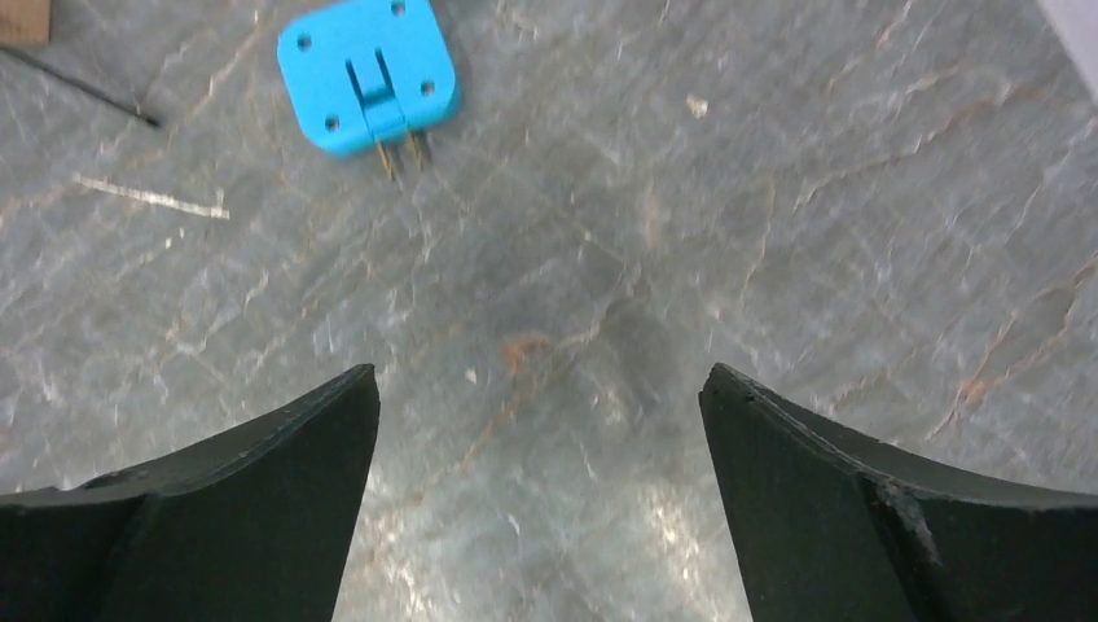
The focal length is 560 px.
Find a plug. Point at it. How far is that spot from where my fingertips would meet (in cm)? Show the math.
Where the fingertips would meet: at (540, 376), depth ≈ 15.0 cm
Plug: at (364, 55), depth ≈ 22.0 cm
Ahead = object depth − fingertip depth = 22.0 − 15.0 = 7.0 cm
Right of the fingertips ≈ -7.0 cm
Down from the fingertips ≈ -11.8 cm
Straight-line distance = √(ahead² + right² + down²) = √(7.0² + (-7.0)² + (-11.8)²) = 15.4 cm
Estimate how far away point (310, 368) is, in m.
0.226
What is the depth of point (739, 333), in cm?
22.3
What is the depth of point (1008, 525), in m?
0.051
